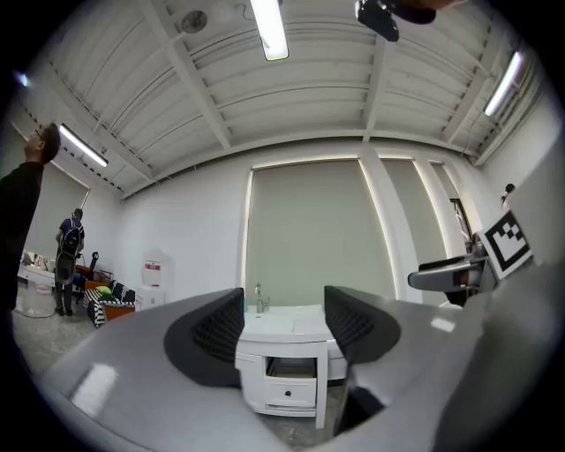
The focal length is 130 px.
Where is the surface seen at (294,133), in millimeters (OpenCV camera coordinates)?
(123, -1095, 1423)

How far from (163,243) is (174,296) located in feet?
2.391

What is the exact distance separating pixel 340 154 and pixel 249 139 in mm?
1200

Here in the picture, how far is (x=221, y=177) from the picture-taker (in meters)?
1.643

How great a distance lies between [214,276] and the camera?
1.175 meters

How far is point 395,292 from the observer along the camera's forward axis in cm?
101.0

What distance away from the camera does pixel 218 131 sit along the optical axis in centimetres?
126.9

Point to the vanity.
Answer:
(285, 372)

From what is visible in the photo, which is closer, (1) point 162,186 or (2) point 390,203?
(2) point 390,203

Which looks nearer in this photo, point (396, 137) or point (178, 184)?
point (396, 137)

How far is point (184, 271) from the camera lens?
123.6 centimetres

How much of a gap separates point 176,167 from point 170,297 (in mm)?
1872

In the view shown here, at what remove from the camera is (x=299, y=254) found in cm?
129.5

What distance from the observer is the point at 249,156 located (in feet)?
5.568

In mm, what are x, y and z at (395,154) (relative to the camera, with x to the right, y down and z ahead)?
(1643, -1034, 1476)

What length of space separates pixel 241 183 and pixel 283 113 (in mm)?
986

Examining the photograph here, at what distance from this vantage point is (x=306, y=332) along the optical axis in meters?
0.586
